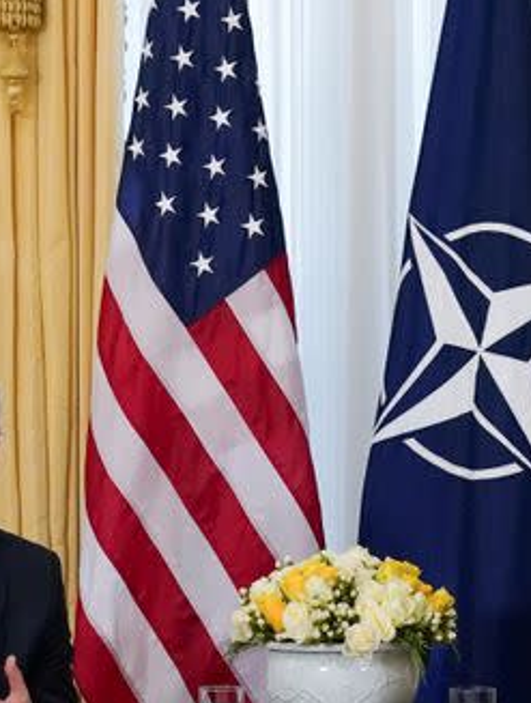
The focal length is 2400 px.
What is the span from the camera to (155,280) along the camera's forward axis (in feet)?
16.6

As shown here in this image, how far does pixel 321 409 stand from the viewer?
5704mm

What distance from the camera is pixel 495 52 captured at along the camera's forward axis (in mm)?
5149

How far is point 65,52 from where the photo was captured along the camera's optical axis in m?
5.63

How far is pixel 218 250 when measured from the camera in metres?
5.10

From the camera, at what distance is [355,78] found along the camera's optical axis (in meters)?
5.71

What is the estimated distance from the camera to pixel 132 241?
200 inches

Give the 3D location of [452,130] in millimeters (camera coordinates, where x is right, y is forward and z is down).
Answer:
(400, 5141, -474)

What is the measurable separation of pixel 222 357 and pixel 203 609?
0.53 m

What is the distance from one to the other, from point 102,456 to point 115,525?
15 cm

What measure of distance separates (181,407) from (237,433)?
13cm

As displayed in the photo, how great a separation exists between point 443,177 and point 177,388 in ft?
2.39

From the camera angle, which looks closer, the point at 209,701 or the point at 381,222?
the point at 209,701

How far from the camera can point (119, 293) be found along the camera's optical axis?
5.06 m

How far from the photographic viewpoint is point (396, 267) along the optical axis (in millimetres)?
5732

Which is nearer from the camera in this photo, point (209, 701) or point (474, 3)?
point (209, 701)

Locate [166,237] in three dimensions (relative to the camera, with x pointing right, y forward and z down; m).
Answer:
(-0.21, 5.09, -0.24)

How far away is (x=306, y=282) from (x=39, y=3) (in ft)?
2.95

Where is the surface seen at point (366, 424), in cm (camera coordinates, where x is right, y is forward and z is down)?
(24, 569, 17)

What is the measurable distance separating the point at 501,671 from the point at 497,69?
1281mm
